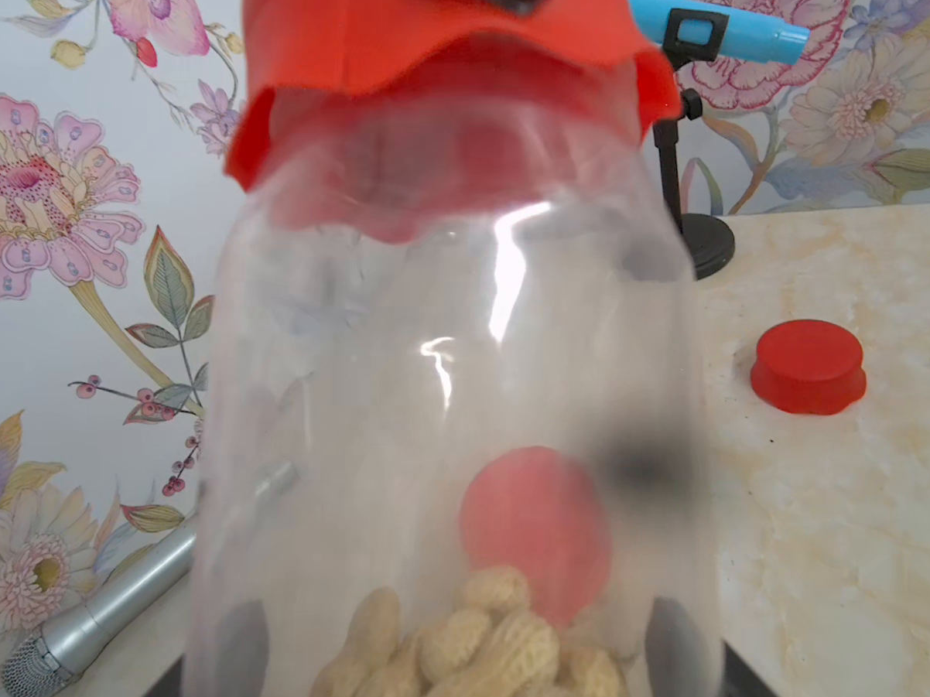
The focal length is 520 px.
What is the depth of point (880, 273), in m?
0.457
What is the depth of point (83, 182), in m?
0.423
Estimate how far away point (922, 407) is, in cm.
35.1
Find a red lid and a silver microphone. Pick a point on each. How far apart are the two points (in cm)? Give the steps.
Red lid: pixel (806, 370), depth ≈ 36.7 cm
Silver microphone: pixel (53, 657), depth ≈ 37.9 cm
Offset in the image plane ≈ 57.5 cm
Depth offset = 37.9 − 36.7 = 1.2 cm
Total distance = √(offset in the image plane² + depth offset²) = √(57.5² + 1.2²) = 57.5 cm
